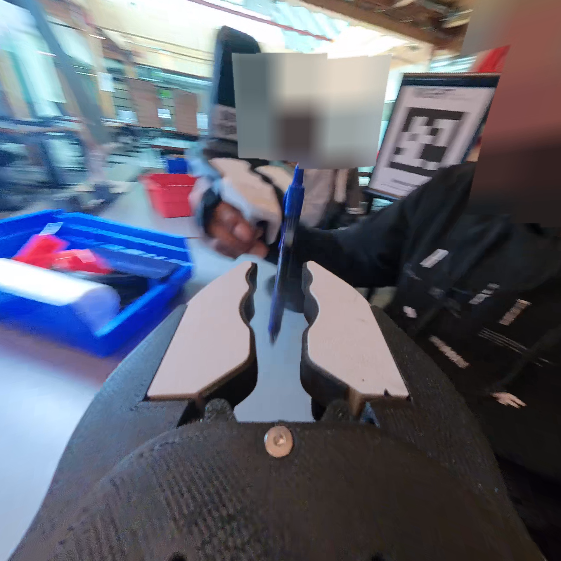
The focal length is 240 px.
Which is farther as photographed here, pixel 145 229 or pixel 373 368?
pixel 145 229

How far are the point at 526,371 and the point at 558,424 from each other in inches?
1.84

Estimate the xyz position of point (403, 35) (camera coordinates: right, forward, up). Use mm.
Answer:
(2216, 4225, 4393)

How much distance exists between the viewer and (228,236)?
0.662ft

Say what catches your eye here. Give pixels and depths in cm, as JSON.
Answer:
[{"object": "blue pen", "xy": [288, 230], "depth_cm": 15.3}, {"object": "black sleeve", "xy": [364, 242], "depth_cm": 42.6}, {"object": "red bin", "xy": [170, 194], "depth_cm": 73.3}, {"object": "pale worktop", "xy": [45, 409], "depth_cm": 25.2}, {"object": "blue bin", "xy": [136, 315], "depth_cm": 33.0}, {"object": "black-and-white tag board", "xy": [431, 136], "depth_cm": 62.2}]

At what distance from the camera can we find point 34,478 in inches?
8.07

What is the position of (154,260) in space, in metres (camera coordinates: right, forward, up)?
(-0.229, 0.429, 0.037)

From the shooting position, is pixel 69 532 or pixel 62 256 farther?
pixel 62 256

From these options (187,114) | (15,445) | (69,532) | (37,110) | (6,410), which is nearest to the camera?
(69,532)

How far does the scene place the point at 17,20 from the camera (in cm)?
152.0

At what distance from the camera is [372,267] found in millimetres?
436

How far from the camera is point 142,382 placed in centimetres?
6.5

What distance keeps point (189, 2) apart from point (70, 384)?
262.06 inches

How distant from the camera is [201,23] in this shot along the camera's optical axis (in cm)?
433.4

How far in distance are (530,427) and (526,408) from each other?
16mm

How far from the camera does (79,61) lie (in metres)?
4.63

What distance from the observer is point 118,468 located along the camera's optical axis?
0.150 ft

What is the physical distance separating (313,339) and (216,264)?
51.2cm
